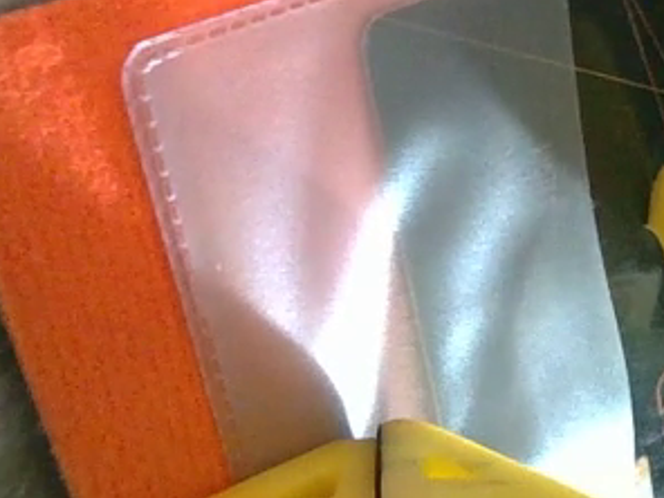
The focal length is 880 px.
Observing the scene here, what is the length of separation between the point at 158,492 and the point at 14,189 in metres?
0.029

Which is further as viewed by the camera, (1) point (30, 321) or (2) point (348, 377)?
(2) point (348, 377)

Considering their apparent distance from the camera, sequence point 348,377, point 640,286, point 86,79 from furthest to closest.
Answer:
point 640,286 > point 348,377 > point 86,79

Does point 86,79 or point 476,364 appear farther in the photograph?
point 476,364

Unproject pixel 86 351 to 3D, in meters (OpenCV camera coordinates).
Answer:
(-0.019, 0.008, 0.072)

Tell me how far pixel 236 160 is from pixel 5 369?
0.081ft

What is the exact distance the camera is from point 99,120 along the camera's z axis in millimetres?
69

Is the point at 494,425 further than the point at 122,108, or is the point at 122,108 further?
the point at 494,425

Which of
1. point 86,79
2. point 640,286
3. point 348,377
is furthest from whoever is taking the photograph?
point 640,286

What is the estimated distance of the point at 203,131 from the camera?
7.5cm

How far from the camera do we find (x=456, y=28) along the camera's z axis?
91 mm

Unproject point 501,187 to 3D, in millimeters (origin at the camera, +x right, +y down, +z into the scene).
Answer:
(19, -7, 98)

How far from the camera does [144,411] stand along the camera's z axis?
77 mm

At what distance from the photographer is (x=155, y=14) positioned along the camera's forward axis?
0.233ft

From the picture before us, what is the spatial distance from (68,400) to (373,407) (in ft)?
0.108

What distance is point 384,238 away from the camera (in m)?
0.090

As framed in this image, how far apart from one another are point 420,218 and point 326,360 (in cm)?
1.8

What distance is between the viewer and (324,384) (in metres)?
0.089

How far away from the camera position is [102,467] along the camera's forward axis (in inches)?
2.95

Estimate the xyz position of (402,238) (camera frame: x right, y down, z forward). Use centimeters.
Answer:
(0.7, -0.1, 9.2)

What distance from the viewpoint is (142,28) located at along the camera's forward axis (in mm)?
70

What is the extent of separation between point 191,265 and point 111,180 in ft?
0.035
